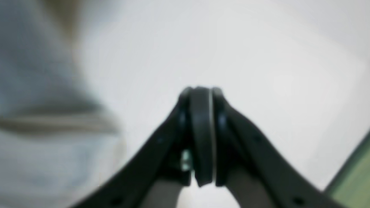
* **true distance the spot at pixel x=146, y=4 to the spot at pixel x=287, y=43:** 126 millimeters
* **true distance the spot at pixel x=49, y=137 to the spot at pixel x=114, y=60:** 61 millimeters
* **true distance the spot at pixel x=233, y=93 to the spot at pixel x=69, y=117:** 120 millimeters
* **farther from lens, the spot at pixel x=146, y=4 or the spot at pixel x=233, y=93:** The spot at pixel x=233, y=93
* **viewer distance to the spot at pixel x=49, y=137:** 150 millimeters
* **measured depth of the spot at pixel x=206, y=174:** 94 millimeters
* **the spot at pixel x=114, y=60 depth (from camera):** 153 millimeters
* **the spot at pixel x=69, y=117-the spot at pixel x=287, y=43 closer to camera:** The spot at pixel x=69, y=117
